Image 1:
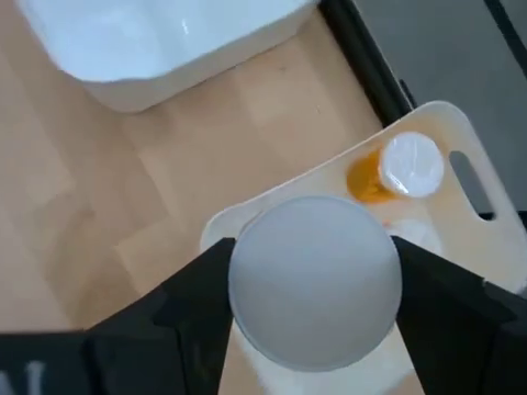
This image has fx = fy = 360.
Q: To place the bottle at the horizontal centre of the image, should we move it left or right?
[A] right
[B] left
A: [B] left
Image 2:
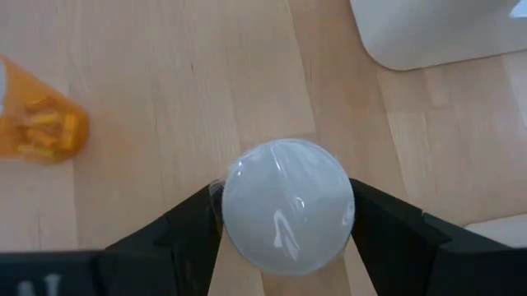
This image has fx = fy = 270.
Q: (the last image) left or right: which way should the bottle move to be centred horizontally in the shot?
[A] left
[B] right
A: [B] right
